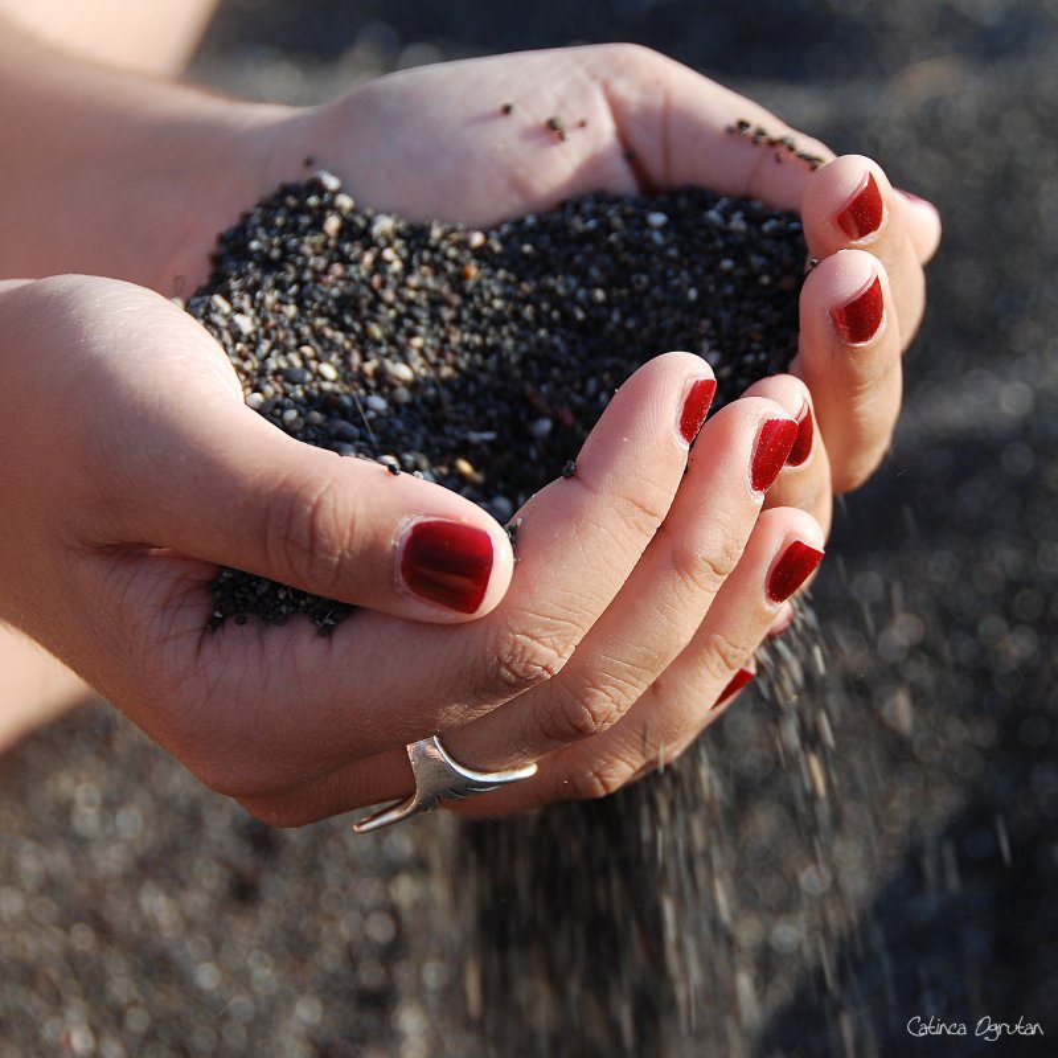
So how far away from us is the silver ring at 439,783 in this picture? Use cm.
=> 22.4 centimetres
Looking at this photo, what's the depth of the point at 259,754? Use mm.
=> 217 millimetres
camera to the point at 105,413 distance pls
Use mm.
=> 203 millimetres
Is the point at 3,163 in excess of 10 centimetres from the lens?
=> Yes
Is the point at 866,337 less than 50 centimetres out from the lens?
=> Yes
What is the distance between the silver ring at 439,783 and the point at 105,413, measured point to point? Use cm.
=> 6.4 centimetres
